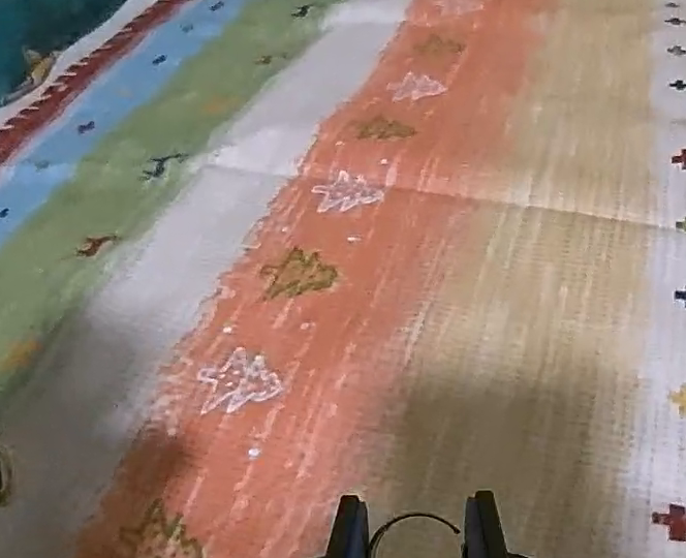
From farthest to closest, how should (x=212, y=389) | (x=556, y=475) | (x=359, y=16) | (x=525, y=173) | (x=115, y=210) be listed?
1. (x=359, y=16)
2. (x=115, y=210)
3. (x=525, y=173)
4. (x=212, y=389)
5. (x=556, y=475)

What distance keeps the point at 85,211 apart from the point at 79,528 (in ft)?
0.771

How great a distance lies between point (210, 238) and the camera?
36.1 centimetres

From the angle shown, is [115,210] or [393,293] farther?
[115,210]

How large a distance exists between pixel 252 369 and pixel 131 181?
0.674 ft

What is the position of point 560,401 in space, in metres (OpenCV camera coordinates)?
(0.089, 0.049, 0.246)

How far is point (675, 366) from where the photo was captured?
0.804ft

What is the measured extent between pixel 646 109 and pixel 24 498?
43.6 centimetres

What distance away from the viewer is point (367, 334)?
28.9 cm

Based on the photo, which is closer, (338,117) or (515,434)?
(515,434)

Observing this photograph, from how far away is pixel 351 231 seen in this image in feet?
1.129

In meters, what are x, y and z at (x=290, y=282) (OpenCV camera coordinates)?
(-0.027, 0.002, 0.323)

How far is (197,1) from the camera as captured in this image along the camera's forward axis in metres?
0.686

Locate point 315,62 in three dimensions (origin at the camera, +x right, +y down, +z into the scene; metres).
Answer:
(-0.026, -0.177, 0.501)

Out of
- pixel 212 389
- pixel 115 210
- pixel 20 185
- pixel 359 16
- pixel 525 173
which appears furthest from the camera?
pixel 359 16

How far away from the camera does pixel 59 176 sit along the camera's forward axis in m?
0.459

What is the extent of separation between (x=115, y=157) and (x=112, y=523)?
0.976ft

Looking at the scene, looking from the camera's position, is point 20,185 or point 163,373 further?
point 20,185

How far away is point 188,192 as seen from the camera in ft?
1.305

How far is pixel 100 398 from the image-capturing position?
0.290 m

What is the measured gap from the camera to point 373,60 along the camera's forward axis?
487 mm

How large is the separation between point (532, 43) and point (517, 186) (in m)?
0.194

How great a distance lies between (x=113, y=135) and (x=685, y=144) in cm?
41.9
